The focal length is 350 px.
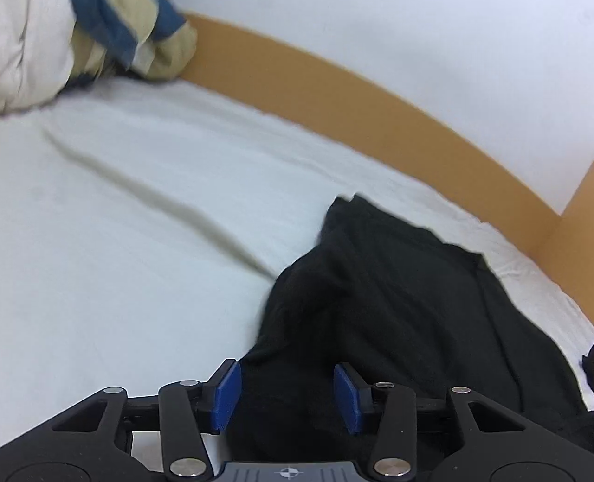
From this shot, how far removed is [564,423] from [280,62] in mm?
1031

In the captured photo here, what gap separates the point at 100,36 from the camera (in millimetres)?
435

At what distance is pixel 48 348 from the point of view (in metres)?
0.15

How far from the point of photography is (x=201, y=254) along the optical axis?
28.5cm

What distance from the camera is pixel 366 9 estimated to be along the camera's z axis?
0.86 metres

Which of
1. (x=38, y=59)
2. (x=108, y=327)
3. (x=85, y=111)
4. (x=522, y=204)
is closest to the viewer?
(x=108, y=327)

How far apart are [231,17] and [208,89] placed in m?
0.24

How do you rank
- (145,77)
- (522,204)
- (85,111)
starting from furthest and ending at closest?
1. (522,204)
2. (145,77)
3. (85,111)

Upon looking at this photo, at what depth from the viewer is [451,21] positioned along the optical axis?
0.85 m

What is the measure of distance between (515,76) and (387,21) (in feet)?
1.55

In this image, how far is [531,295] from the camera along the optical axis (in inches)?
28.18

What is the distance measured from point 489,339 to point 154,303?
0.39m

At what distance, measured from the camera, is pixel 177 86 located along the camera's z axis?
2.802 ft

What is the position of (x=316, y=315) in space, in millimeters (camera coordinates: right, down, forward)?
(13, 51, 232)

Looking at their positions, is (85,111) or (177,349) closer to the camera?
(177,349)

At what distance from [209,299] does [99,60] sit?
2.050 feet

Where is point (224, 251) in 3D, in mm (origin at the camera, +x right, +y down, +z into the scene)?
(-64, 9, 302)

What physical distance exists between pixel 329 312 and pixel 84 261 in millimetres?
181

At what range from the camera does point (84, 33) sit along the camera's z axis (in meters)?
0.43

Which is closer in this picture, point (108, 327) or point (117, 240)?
point (108, 327)

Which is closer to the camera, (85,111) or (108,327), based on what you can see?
(108,327)

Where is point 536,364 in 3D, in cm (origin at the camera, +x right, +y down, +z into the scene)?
(32.5, 15.5, 36.4)

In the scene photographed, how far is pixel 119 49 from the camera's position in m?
0.46
